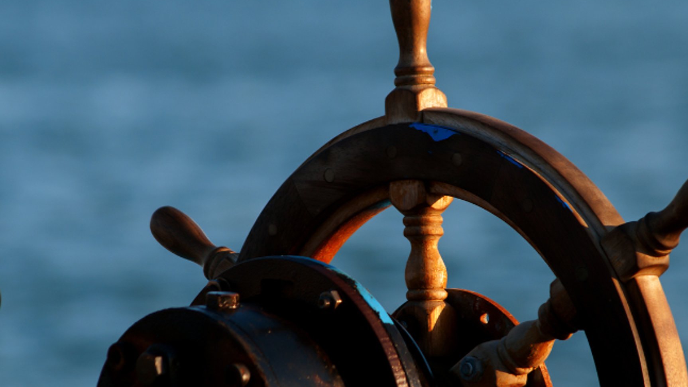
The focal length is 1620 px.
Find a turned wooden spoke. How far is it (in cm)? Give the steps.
Pixel: (424, 266)
Edge pixels: (415, 180), (435, 356)
Size in the image = √((435 - 415)² + (356 - 180)²) = 177 px
Actual size ≈ 19.9 cm
Depth = focal length × actual size / size in the image = 1620 × 19.9 / 177 = 182.1 cm
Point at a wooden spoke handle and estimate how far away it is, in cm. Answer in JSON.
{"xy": [671, 220], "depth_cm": 153.4}
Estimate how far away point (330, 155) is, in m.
1.86
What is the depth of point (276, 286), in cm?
162.8
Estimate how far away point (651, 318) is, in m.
1.57
